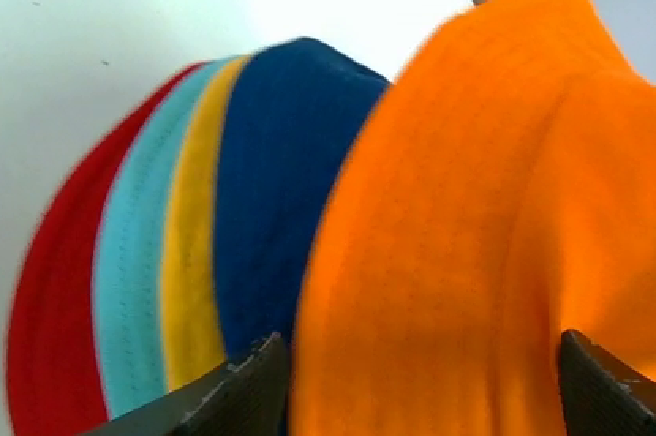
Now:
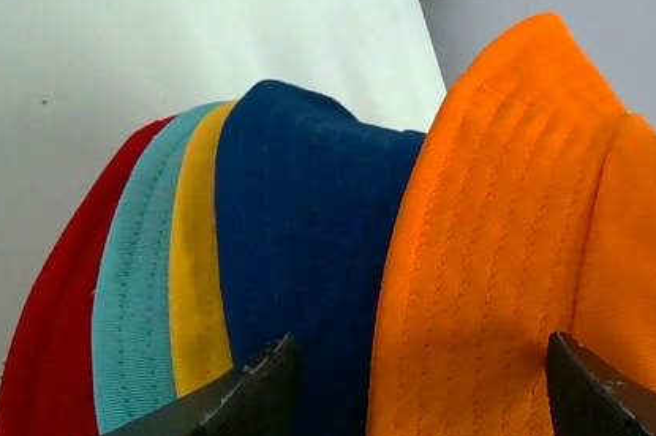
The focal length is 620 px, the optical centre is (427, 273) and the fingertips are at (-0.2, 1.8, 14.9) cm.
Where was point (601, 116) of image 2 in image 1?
[591, 61]
